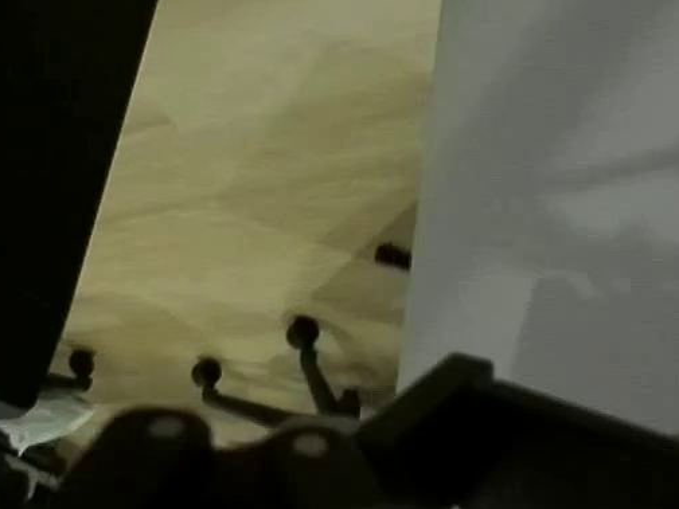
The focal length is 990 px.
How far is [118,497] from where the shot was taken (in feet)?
0.362

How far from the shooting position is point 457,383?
0.155 m

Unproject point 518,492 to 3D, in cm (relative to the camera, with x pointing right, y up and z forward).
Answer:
(2.7, -3.7, 15.4)

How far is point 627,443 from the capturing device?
0.138 metres

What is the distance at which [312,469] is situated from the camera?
0.393 ft

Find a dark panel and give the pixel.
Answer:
[22, 126]

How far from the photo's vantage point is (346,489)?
11.6 centimetres

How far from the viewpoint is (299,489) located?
0.115m

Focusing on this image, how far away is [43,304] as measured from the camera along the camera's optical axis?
1.951 feet

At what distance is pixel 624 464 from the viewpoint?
13.9cm
